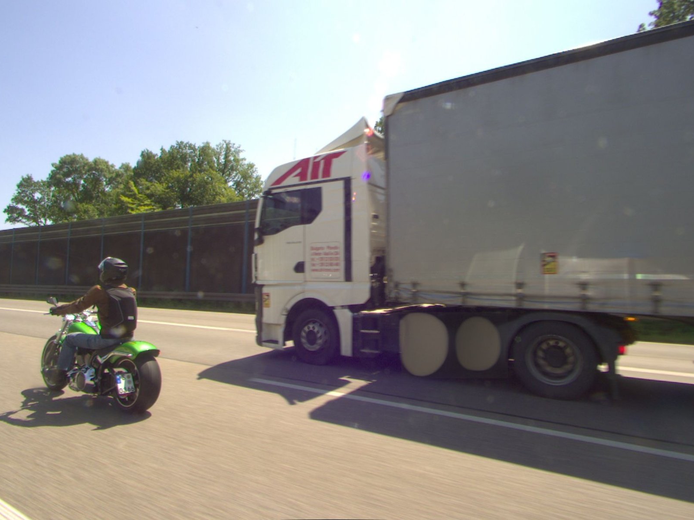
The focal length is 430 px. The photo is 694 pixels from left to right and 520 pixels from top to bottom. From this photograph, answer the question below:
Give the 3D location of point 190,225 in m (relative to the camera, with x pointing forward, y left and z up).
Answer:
(21.90, 8.17, 1.74)

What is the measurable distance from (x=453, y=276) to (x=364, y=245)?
1436 millimetres

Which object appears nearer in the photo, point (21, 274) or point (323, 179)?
point (323, 179)

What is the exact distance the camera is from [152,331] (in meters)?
4.37

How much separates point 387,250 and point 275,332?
2542 mm

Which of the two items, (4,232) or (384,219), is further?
(4,232)

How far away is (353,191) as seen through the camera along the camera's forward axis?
22.2ft

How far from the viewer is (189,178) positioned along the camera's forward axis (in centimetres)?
5546

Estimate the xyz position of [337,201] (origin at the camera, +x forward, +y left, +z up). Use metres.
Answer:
(6.83, 0.16, 0.90)

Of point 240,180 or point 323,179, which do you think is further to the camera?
point 240,180

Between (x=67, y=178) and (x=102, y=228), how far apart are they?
151 ft

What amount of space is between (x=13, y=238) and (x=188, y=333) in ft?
101

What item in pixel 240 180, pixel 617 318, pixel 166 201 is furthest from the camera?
pixel 240 180

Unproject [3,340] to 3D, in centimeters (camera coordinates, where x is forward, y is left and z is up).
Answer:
(916, 765, -172)

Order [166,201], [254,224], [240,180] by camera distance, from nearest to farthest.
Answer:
[254,224], [166,201], [240,180]

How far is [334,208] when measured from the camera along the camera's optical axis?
6.97 metres

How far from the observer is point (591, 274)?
5245mm

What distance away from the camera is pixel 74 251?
27.4 metres

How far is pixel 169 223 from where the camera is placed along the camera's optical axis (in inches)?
897

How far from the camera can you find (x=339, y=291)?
6783 millimetres

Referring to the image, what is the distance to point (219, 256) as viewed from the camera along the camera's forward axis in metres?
20.6

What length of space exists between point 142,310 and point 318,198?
349 cm

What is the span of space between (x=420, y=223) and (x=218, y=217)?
16.6 meters
